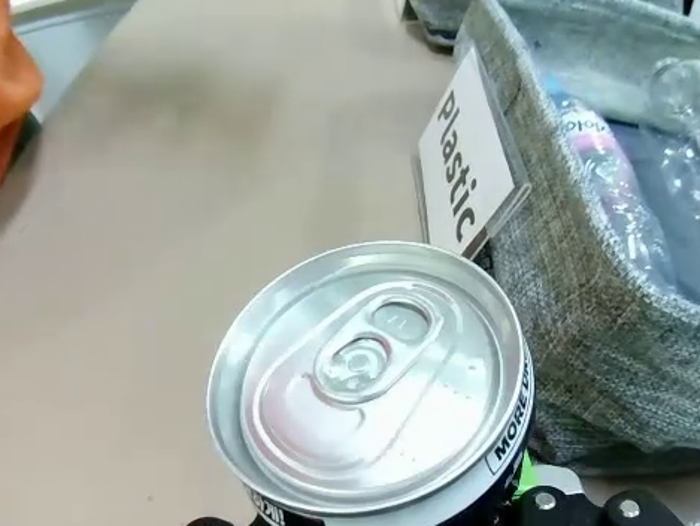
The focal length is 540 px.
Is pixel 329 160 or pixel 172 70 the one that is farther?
pixel 172 70

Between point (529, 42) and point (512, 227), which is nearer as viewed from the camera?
point (512, 227)

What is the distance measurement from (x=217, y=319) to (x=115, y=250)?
0.267 ft

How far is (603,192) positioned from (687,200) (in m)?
0.09

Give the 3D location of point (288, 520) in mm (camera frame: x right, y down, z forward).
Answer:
(-10, 44, 85)

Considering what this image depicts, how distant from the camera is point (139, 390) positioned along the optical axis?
22.8 cm

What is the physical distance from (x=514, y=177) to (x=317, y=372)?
0.14 m

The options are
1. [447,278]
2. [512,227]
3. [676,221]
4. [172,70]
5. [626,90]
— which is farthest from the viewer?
[172,70]

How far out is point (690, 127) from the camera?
0.31 metres

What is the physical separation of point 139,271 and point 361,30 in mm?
304

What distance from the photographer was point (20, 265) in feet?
0.92

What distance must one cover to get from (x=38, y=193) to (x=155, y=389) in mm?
184

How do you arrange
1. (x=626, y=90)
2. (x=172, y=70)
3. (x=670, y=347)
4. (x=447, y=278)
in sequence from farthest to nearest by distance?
(x=172, y=70) → (x=626, y=90) → (x=670, y=347) → (x=447, y=278)

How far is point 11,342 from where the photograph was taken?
0.24 meters

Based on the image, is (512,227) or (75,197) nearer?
(512,227)

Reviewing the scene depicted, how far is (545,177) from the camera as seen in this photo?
0.18 metres

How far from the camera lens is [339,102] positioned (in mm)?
375

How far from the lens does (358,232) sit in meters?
0.29

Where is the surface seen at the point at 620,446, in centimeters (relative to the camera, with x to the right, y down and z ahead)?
(10.5, 6.8, 18.3)

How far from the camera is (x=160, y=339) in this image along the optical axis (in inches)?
9.70

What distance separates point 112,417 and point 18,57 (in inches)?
10.22

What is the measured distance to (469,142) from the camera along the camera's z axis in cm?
25.9

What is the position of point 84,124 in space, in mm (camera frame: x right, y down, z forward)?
(-200, -108, 370)
